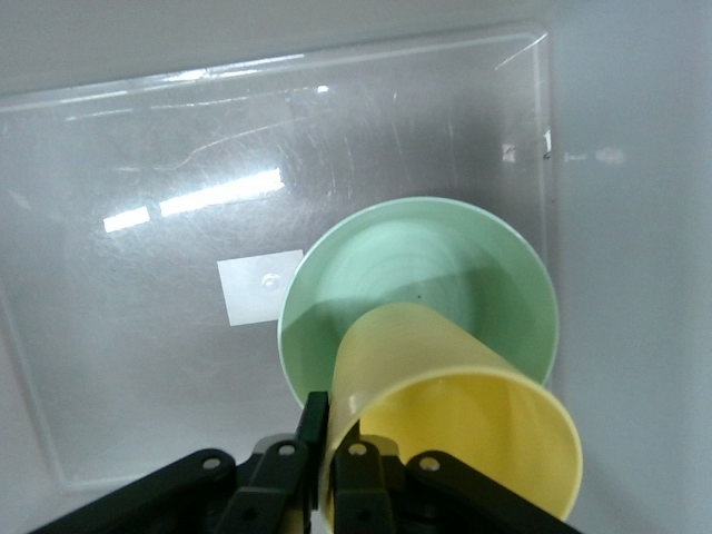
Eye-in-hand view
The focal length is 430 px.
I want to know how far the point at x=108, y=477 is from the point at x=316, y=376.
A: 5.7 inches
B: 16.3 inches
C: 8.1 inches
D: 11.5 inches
A
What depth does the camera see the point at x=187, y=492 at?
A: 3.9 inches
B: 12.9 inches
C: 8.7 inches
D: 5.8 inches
A
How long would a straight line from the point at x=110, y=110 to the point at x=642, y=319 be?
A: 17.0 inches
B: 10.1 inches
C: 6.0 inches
B
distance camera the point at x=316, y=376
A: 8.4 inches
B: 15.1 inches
A
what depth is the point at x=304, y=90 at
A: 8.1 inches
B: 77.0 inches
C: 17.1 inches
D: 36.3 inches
A
